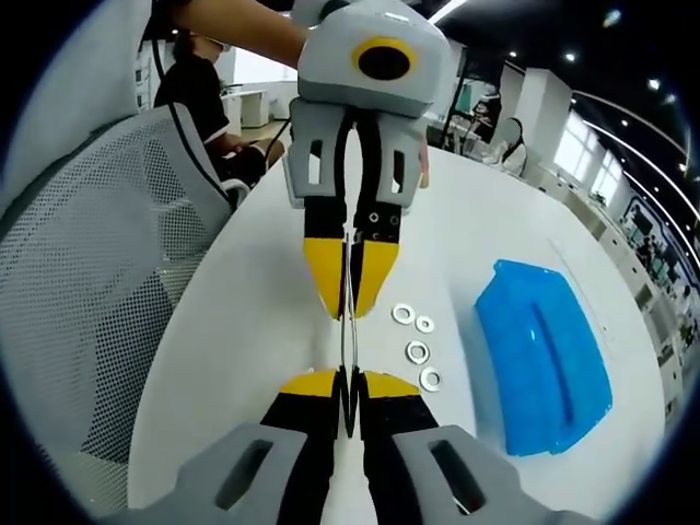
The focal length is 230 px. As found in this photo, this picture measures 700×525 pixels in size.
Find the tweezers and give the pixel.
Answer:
[349,335]

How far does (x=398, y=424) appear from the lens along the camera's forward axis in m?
0.06

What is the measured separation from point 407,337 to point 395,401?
100mm

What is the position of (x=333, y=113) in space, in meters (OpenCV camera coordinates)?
(-0.011, -0.088, 0.110)

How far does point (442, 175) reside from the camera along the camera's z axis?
46.1 centimetres

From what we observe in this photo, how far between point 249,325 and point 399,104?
176mm

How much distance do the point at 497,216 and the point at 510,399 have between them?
35.2 cm

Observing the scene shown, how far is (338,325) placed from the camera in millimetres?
171

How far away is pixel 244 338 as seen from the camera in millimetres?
150

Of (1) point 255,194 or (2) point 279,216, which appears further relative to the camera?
(1) point 255,194

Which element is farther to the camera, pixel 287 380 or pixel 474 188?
pixel 474 188

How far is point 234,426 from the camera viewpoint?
0.10 metres

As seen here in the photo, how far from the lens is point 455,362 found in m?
0.16

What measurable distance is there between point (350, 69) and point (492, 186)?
57.9cm

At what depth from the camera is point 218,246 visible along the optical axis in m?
0.21

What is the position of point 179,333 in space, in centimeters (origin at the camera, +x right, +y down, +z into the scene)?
(-13.3, 5.0, 13.8)

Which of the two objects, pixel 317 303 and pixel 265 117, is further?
pixel 265 117

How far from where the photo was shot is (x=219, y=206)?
23.7 cm
